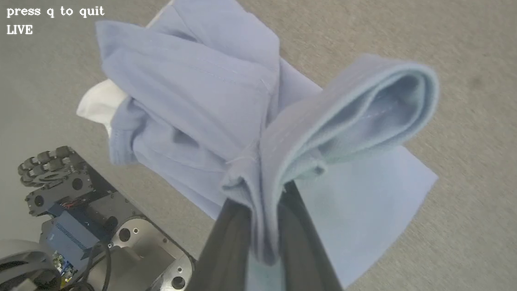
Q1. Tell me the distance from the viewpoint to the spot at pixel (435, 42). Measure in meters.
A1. About 0.184m

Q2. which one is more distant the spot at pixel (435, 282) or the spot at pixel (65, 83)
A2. The spot at pixel (65, 83)

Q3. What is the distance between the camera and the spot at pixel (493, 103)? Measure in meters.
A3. About 0.182m

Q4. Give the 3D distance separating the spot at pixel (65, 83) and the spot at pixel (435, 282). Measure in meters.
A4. About 0.422m

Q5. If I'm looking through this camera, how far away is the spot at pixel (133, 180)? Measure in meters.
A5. About 0.245m

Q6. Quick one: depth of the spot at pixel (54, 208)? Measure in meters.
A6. About 0.506m

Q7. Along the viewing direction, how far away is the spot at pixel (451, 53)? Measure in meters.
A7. About 0.184m

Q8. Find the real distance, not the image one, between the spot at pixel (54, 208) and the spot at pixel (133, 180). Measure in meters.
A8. About 0.440m

